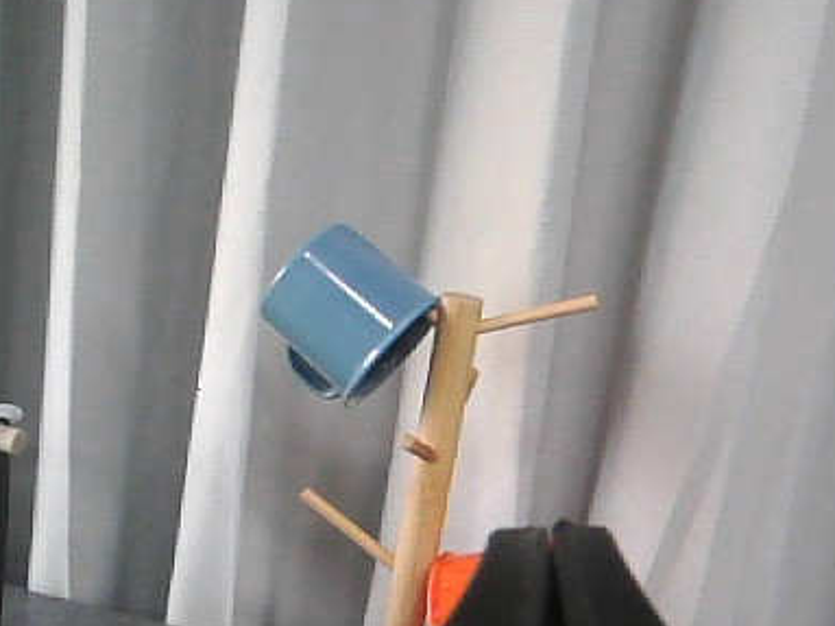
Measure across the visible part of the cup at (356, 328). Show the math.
Physical size ~ 7.8 cm
Opposite edges: (282, 268), (401, 364)
Size in pixels = sqrt((401 - 282)**2 + (364 - 268)**2) = 153 px
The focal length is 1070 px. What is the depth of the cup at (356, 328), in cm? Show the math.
Depth = focal length * physical size / size in pixels = 1070 * 7.8 / 153 = 54.5 cm
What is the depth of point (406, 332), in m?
0.537
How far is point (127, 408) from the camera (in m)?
0.730
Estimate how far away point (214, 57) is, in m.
0.677
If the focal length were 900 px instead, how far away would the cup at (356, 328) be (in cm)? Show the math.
Depth = focal length * physical size / size in pixels = 900 * 7.8 / 153 = 45.9 cm
